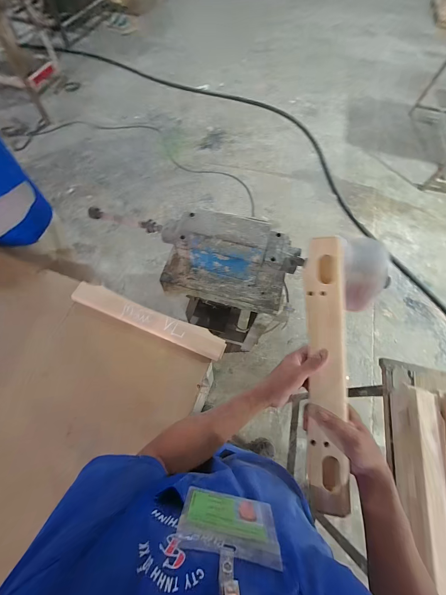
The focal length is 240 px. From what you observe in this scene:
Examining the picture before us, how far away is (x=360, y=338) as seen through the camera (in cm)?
156.6

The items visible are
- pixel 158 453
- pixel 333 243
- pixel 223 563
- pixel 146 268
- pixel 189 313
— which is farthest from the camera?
pixel 146 268

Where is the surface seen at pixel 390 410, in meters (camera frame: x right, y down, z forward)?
(0.478, 0.320, 0.675)

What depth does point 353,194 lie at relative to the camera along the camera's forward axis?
204.6 cm

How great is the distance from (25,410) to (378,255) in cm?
106.2

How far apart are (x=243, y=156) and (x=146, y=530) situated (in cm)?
252.8

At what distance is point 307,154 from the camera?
7.108ft

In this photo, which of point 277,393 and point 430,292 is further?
point 430,292

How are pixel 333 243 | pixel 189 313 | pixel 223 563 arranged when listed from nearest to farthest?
1. pixel 223 563
2. pixel 333 243
3. pixel 189 313

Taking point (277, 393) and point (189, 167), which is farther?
point (189, 167)

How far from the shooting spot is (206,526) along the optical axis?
240 mm

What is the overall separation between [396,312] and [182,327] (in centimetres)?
166.5

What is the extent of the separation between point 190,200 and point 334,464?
6.508 feet

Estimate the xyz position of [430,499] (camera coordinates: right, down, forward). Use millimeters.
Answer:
(459, 446, 525)

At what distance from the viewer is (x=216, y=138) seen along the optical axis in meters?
2.255

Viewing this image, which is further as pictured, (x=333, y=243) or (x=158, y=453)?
(x=333, y=243)

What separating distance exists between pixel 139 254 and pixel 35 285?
1037mm

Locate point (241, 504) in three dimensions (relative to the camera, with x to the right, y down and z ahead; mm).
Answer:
(21, 245, 282)

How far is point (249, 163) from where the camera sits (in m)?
2.160

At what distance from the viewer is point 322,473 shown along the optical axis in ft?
1.361

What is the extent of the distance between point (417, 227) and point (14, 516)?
2.759m

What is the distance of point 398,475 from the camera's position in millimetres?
602

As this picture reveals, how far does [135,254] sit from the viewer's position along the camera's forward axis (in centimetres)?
174.8
